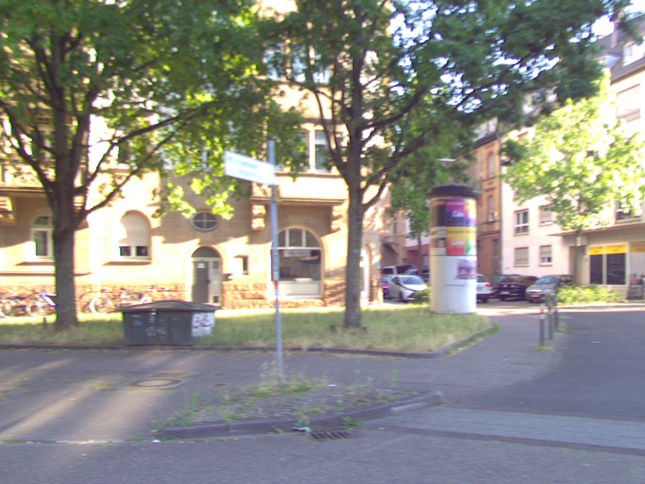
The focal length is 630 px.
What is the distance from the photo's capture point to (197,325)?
1229cm

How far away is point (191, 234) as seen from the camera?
26533 mm

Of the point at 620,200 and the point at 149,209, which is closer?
the point at 149,209

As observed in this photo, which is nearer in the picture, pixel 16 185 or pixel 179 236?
pixel 16 185

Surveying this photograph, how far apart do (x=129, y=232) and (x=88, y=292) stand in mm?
2780

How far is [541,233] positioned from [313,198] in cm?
2254

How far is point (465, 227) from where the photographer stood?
61.4ft

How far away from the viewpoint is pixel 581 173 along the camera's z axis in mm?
30490

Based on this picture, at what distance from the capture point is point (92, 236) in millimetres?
25695

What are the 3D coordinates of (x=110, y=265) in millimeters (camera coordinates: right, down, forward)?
(-8339, 956, 25838)

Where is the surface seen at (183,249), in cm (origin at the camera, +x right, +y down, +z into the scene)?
(-564, 35, 2647)

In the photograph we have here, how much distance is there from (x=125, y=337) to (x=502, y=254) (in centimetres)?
3897

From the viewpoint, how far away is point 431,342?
11.0 meters

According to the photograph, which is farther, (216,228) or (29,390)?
(216,228)

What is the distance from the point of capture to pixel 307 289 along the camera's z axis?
27.7 meters

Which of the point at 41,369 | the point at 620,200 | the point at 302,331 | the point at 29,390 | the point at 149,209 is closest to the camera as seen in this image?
the point at 29,390

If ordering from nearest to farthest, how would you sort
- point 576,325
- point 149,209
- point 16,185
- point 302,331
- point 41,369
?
point 41,369
point 302,331
point 576,325
point 16,185
point 149,209

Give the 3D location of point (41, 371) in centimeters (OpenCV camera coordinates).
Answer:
(-448, 203, 1044)

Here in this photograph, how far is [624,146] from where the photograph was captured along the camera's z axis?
30.0 meters

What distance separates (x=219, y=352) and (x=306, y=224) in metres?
16.1

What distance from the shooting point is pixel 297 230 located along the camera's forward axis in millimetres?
29955

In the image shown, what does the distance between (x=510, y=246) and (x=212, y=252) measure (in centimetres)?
2781

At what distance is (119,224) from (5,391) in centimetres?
1819
